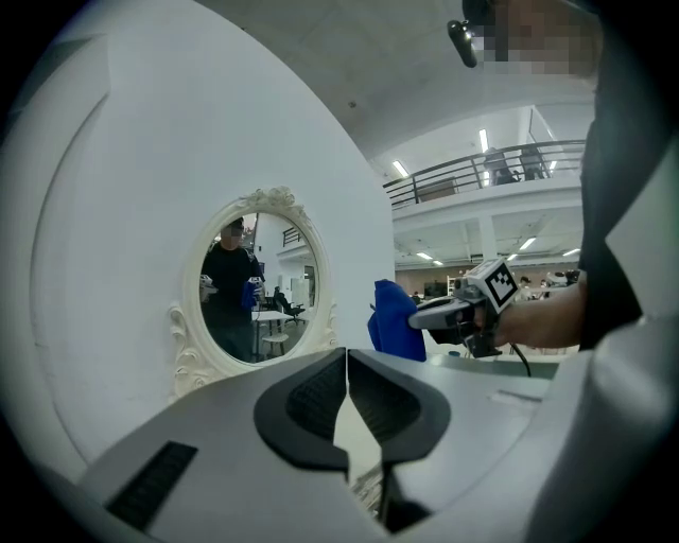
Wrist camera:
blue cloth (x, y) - 396,321
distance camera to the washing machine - Not visible
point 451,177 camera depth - 2643 mm
